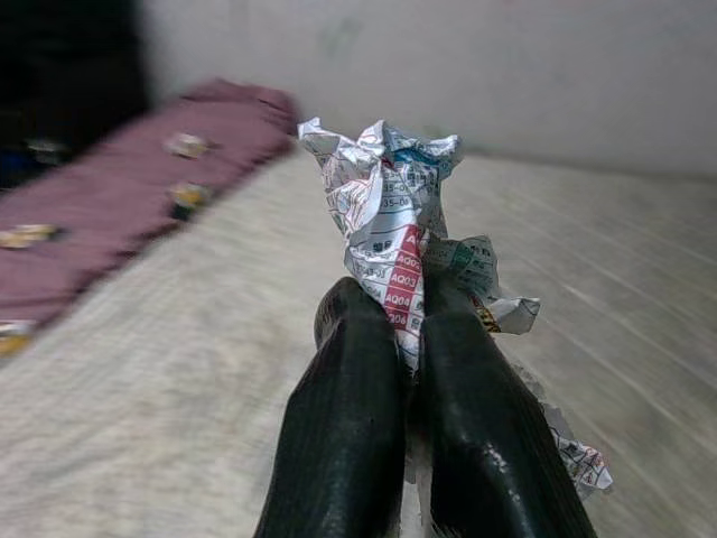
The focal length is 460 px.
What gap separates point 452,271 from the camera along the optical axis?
108 millimetres

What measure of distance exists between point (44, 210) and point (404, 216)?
43.66 inches

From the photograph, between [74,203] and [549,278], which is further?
[74,203]

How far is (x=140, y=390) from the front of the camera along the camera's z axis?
57.6 cm

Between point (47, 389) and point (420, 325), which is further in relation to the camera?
point (47, 389)

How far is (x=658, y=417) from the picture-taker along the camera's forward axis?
1.728ft

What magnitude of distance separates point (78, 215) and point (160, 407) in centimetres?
57.7

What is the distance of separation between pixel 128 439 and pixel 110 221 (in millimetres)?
535

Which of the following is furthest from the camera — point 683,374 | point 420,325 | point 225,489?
point 683,374

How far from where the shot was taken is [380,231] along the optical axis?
0.087m

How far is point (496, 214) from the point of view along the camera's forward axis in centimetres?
93.3

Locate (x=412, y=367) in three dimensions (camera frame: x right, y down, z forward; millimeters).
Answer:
(9, 17, 74)

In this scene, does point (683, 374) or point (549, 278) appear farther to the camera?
point (549, 278)

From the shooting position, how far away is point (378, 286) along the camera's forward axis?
81mm

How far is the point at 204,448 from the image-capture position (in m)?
0.504

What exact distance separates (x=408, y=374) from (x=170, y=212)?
0.949 m

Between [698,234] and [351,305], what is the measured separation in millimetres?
1010

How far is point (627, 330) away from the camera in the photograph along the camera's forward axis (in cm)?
64.8

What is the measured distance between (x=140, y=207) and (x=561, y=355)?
0.831 m

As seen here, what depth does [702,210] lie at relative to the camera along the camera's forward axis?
36.21 inches

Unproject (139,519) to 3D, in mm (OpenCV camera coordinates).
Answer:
(-210, 246, 441)

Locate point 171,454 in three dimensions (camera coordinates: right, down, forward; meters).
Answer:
(-0.203, 0.208, 0.500)

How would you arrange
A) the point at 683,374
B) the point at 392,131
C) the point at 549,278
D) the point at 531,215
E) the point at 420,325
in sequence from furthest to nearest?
the point at 531,215 → the point at 549,278 → the point at 683,374 → the point at 392,131 → the point at 420,325
